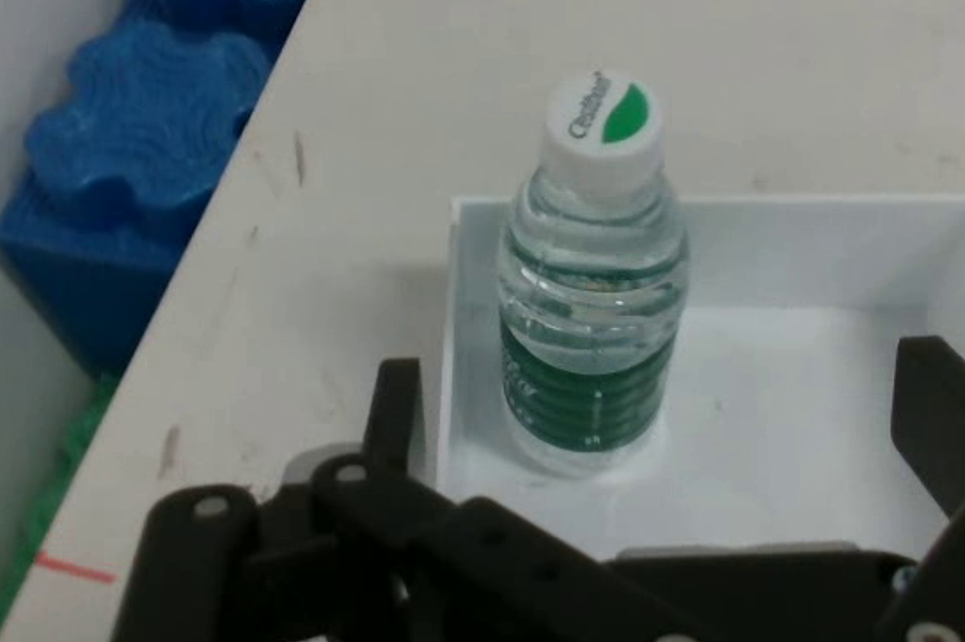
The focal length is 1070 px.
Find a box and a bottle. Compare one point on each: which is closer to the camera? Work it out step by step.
Box: pixel (758, 414), depth ~ 42.6 cm
Bottle: pixel (595, 281), depth ~ 30.2 cm
Comparison: 30.2 < 42.6
Closer to the camera: bottle
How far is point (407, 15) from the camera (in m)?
0.563
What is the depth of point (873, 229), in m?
0.401
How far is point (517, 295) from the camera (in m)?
0.320
